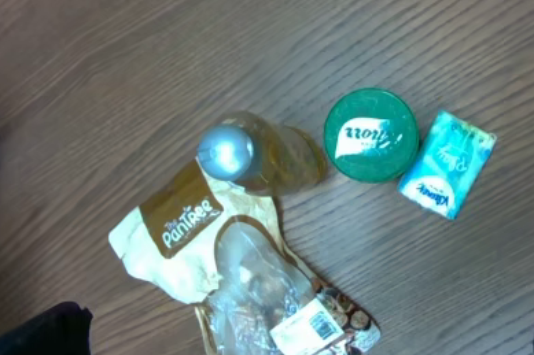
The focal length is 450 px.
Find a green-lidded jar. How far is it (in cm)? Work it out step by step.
Pixel: (372, 135)
Opposite edges: (324, 135), (418, 135)
Span in the image = 418 - 324 = 94 px
Real span ≈ 6.3 cm
Depth = focal length · real span / span in the image = 450 · 6.3 / 94 = 30.2 cm
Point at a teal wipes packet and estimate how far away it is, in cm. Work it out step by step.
Pixel: (455, 154)
Opposite edges: (424, 206), (469, 124)
Span in the image = √((469 - 424)² + (206 - 124)²) = 94 px
Real span ≈ 7.3 cm
Depth = focal length · real span / span in the image = 450 · 7.3 / 94 = 34.9 cm
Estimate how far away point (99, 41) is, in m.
0.438
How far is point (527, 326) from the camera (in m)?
0.363
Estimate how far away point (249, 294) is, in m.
0.379
